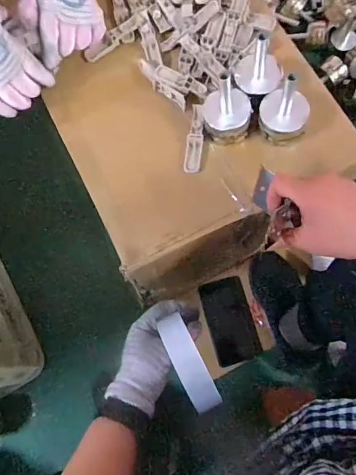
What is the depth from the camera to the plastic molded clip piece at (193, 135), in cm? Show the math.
Edges: (199, 104), (190, 173)
True size across the line of sight ≈ 9.5 cm
Size in the image = √((199 − 190)² + (173 − 104)²) = 70 px
Focal length ≈ 400 px
Distance from the camera = focal length × true size ÷ size in the image = 400 × 9.5 ÷ 70 = 54.3 cm
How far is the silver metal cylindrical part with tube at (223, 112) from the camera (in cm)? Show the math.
Edges: (226, 71), (226, 143)
True size across the line of sight ≈ 9.1 cm
Size in the image = 143 − 71 = 72 px
Distance from the camera = focal length × true size ÷ size in the image = 400 × 9.1 ÷ 72 = 50.6 cm
